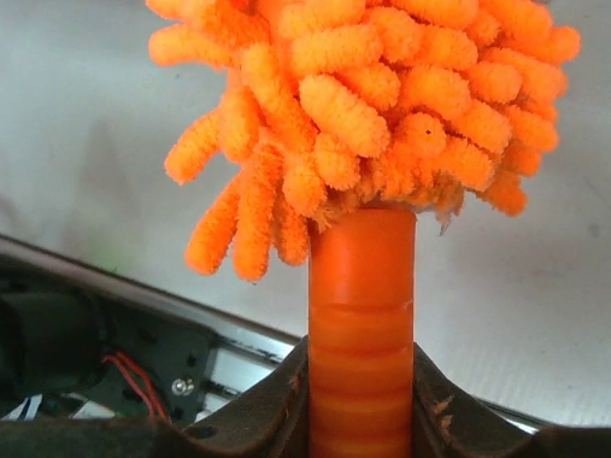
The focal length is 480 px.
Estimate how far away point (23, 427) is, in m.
0.04
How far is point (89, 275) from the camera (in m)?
0.32
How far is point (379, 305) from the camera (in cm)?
10.1
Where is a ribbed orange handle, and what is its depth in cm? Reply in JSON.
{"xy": [360, 275], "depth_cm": 10.0}
